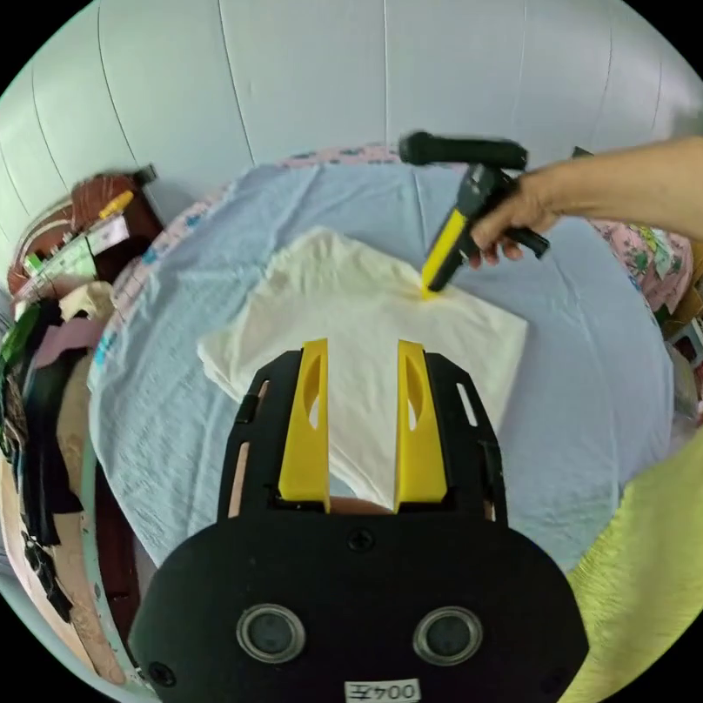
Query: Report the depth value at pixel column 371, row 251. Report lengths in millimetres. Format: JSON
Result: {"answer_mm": 440}
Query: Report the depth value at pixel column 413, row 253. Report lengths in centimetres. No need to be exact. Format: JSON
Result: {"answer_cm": 48}
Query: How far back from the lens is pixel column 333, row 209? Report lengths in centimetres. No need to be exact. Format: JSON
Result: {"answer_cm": 59}
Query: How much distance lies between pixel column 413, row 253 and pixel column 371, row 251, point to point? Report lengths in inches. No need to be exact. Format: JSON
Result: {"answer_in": 4}
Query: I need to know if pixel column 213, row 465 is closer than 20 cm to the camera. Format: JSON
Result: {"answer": false}
